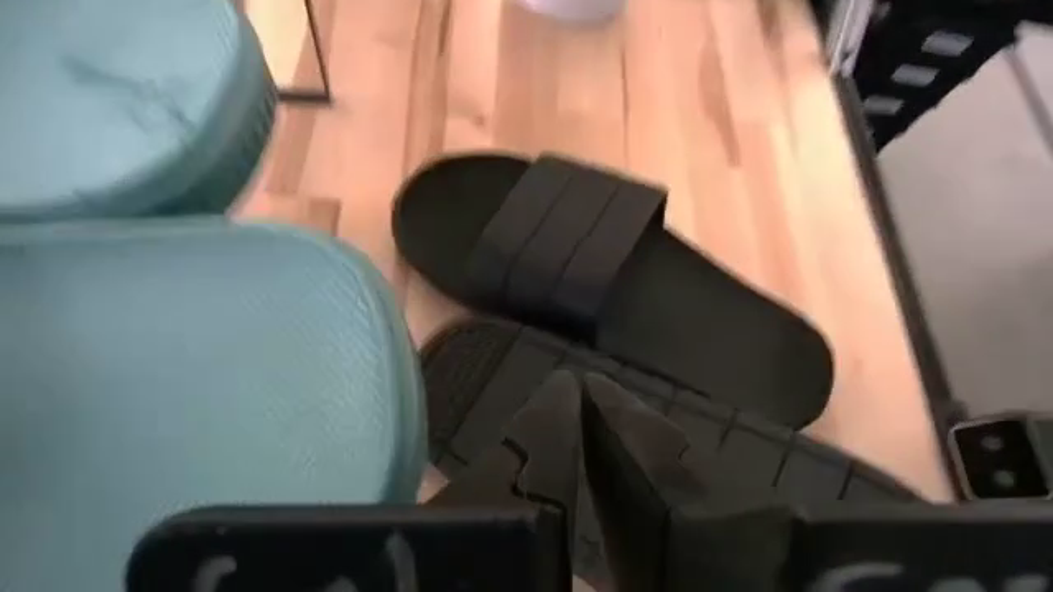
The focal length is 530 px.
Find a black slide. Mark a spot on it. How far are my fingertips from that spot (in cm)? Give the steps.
Where the fingertips would meet: at (580, 393), depth ≈ 11.0 cm
Black slide: at (535, 237), depth ≈ 29.5 cm
Ahead = object depth - fingertip depth = 29.5 - 11.0 = 18.5 cm
Right of the fingertips ≈ -0.8 cm
Down from the fingertips ≈ -5.4 cm
Distance = sqrt(ahead^2 + right^2 + down^2) = sqrt(18.5^2 + (-0.8)^2 + (-5.4)^2) = 19.3 cm
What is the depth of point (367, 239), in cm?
34.0
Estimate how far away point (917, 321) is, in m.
0.339
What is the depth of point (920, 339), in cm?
33.4
